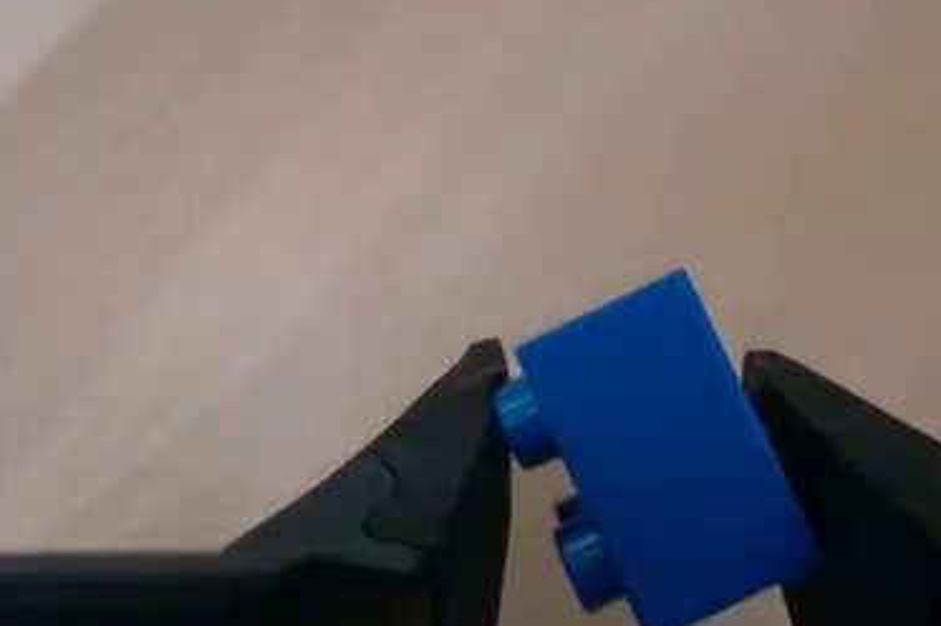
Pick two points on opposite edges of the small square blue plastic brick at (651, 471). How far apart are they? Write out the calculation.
Physical span ≈ 3.1 cm
Edges: (582, 320), (716, 611)
Apparent span = √((716 - 582)² + (611 - 320)²) = 320 px
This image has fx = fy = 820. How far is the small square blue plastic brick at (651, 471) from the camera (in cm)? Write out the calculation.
Depth = focal length × physical span / apparent span = 820 × 3.1 / 320 = 7.9 cm
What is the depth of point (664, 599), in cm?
7.8
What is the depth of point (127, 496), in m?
0.136
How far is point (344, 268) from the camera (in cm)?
15.0
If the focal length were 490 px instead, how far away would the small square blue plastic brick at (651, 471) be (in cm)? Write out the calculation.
Depth = focal length × physical span / apparent span = 490 × 3.1 / 320 = 4.7 cm
